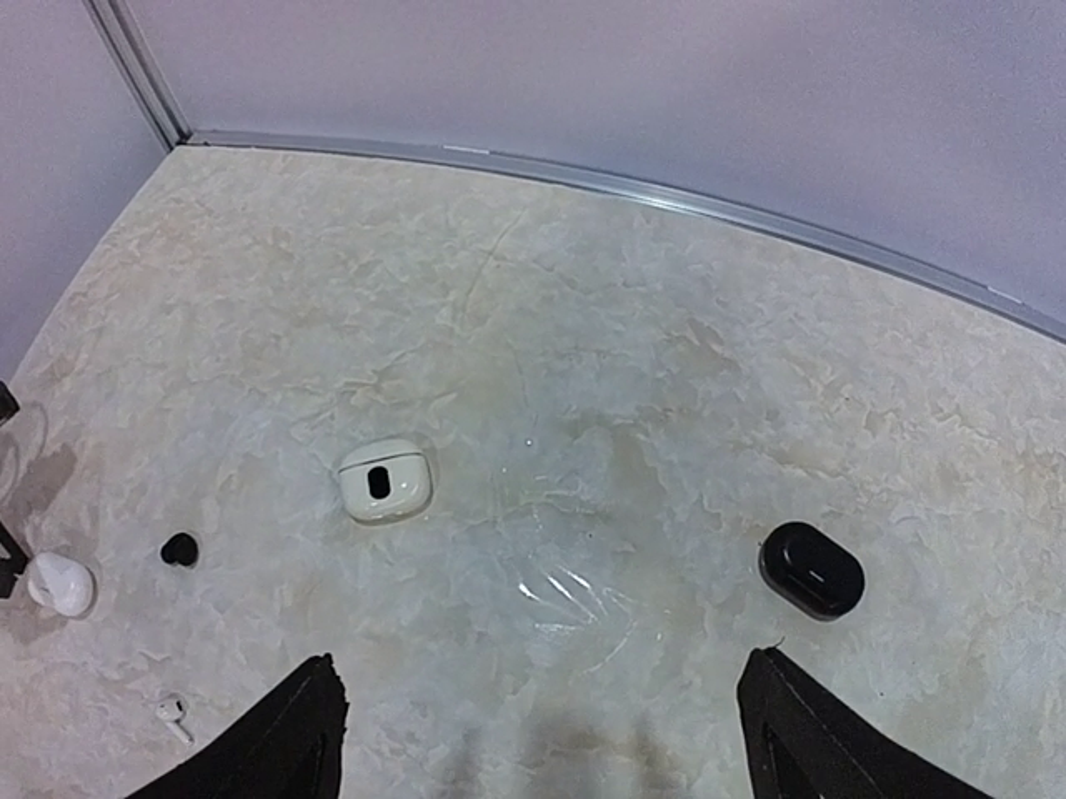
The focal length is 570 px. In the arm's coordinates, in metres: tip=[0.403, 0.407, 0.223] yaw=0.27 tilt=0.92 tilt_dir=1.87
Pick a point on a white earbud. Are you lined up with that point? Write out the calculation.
White earbud: at (172, 706)
Where the gripper would land if it went straight down: (559, 680)
Error right in the picture ≈ -0.234 m
Error up in the picture ≈ -0.037 m
Picture right, in the arm's axes = (cos(yaw), sin(yaw)) = (cos(0.27), sin(0.27)) = (0.964, 0.267)
Picture up, in the arm's axes = (-sin(yaw), cos(yaw)) = (-0.267, 0.964)
Move = error right × picture right + error up × picture up = -0.234 × (0.964, 0.267) + (-0.037) × (-0.267, 0.964) = (-0.216, -0.098) m
New position = tip + move = (0.403, 0.407) + (-0.216, -0.098) = (0.187, 0.309) m
Length of the move = √((-0.216)² + (-0.098)²) = 0.237 m
Lined up (within 0.02 m)? 0.237 ≥ 0.02, so no
